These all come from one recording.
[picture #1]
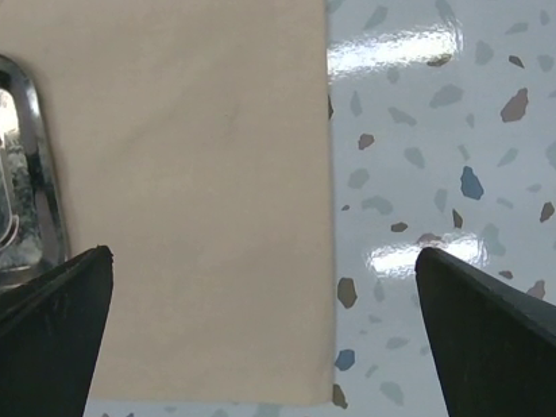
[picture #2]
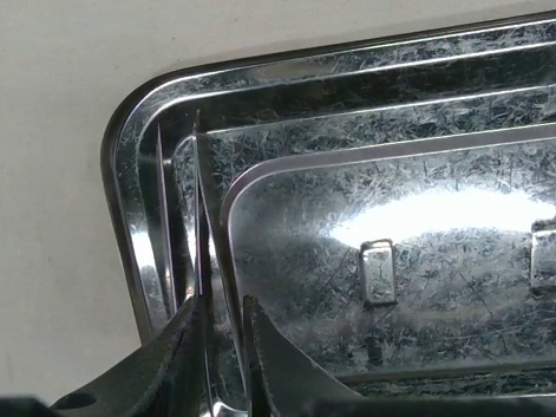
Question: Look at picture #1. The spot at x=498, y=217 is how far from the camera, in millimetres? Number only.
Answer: 333

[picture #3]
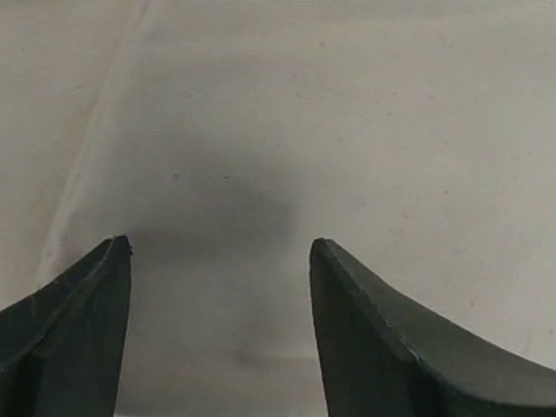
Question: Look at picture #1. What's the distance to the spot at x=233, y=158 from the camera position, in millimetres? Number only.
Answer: 337

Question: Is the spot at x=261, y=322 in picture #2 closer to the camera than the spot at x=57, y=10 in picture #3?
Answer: Yes

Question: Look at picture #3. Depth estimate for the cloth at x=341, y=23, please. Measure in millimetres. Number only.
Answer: 145

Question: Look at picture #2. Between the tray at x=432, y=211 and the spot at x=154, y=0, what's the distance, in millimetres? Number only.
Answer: 119

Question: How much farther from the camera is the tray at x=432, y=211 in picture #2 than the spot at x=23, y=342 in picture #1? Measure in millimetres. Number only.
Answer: 71

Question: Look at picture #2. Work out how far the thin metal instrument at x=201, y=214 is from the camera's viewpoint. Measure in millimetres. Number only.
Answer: 170

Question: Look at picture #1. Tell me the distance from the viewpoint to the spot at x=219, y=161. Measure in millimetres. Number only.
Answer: 338

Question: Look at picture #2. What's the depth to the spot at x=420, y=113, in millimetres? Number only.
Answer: 158

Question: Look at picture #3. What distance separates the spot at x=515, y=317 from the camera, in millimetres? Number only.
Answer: 206

